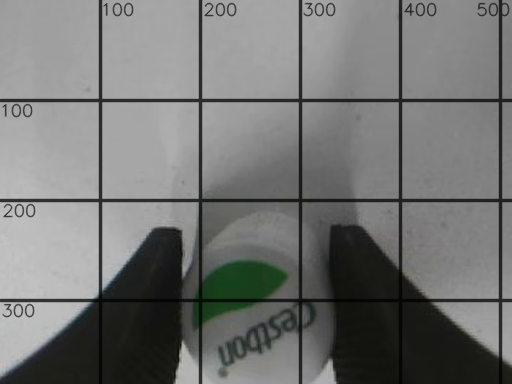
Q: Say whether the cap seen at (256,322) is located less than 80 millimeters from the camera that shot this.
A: No.
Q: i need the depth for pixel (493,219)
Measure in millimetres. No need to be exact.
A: About 126 millimeters.
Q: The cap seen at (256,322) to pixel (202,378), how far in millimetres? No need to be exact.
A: About 43 millimeters.
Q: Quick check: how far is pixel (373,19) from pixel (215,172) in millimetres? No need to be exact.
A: About 46 millimeters.
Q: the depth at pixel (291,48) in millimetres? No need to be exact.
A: About 115 millimeters.
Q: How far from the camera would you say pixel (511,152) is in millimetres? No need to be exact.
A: About 120 millimeters.
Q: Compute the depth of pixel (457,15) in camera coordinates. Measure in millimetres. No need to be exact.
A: About 112 millimeters.
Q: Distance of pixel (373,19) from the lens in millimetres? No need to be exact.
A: About 113 millimeters.
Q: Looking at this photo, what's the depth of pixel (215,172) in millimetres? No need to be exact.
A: About 128 millimeters.
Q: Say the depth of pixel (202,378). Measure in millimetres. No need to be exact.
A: About 151 millimeters.
